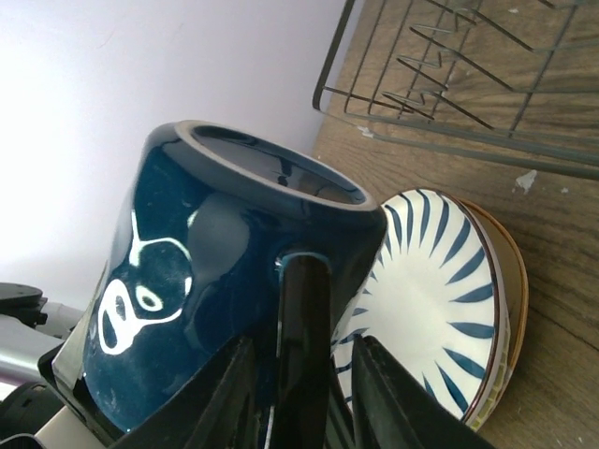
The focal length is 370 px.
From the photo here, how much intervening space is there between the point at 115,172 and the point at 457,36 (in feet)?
2.076

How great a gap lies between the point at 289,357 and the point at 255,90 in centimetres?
72.5

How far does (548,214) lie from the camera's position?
24.5 cm

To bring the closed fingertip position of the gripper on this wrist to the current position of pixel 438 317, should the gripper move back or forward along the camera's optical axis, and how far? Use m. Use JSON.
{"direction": "forward", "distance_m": 0.167}

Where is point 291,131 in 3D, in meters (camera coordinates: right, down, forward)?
(-0.013, -0.198, 0.778)

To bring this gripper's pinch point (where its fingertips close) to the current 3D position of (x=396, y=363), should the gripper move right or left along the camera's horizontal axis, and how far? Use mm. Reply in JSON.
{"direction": "right", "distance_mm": 18}

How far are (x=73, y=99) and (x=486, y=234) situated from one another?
0.718 metres

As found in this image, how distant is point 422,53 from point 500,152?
0.208 meters

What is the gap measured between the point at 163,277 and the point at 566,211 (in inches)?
9.95

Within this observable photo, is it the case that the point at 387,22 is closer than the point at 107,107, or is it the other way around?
the point at 387,22

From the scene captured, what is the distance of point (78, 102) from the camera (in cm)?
66.1

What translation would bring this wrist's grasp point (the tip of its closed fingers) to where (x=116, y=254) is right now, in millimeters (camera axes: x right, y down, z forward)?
(-53, -26, 8)

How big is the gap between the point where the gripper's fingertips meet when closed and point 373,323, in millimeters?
262

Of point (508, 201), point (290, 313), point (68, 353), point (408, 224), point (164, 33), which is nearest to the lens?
point (290, 313)

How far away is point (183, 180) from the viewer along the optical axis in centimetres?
9.2

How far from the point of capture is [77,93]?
0.656 meters

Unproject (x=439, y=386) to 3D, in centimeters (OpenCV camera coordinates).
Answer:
(9.6, 11.0, 24.6)

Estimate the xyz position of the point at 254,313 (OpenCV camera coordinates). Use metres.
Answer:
(-0.011, 0.022, 0.092)

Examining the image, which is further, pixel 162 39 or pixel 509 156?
pixel 162 39

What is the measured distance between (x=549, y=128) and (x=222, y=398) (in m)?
0.295

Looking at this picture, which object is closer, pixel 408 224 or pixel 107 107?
pixel 408 224

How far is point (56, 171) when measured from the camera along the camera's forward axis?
689 millimetres

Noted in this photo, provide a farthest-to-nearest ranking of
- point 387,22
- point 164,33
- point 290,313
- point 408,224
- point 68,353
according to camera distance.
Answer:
point 164,33, point 387,22, point 408,224, point 68,353, point 290,313

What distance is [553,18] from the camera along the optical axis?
0.280 meters

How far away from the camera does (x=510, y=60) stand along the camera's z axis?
0.309 m

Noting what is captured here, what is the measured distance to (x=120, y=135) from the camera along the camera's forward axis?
2.289 feet

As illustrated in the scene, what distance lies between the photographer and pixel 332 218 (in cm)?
9.7
